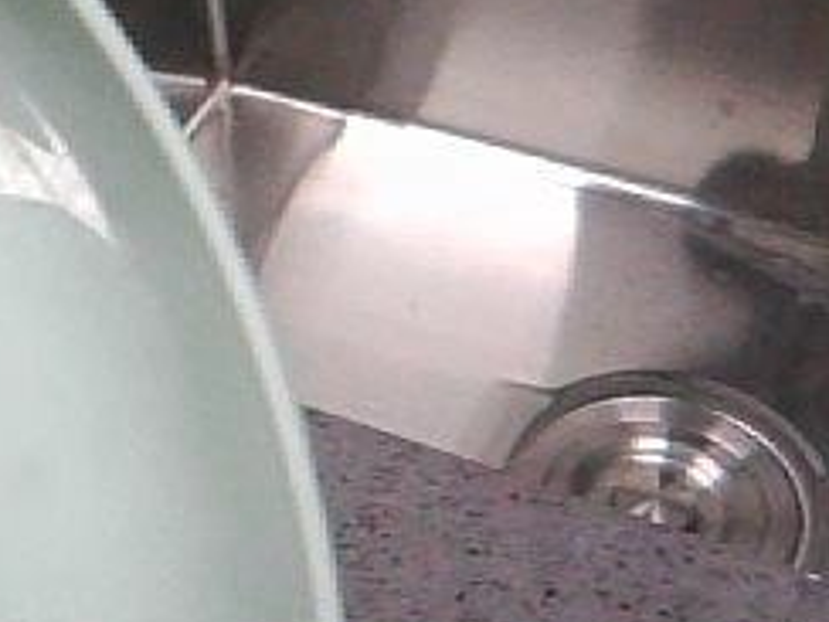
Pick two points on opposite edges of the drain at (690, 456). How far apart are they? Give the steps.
Real span: about 10.0 cm
Opposite edges: (549, 411), (811, 495)
Span in the image = sqrt((811 - 549)^2 + (495 - 411)^2) = 275 px
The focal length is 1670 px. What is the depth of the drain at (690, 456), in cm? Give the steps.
Distance = focal length * real span / span in the image = 1670 * 10.0 / 275 = 60.7 cm
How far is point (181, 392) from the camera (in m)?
0.15
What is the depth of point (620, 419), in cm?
63.3
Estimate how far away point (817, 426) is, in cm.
62.2
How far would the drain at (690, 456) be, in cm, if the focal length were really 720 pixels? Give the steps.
Distance = focal length * real span / span in the image = 720 * 10.0 / 275 = 26.2 cm
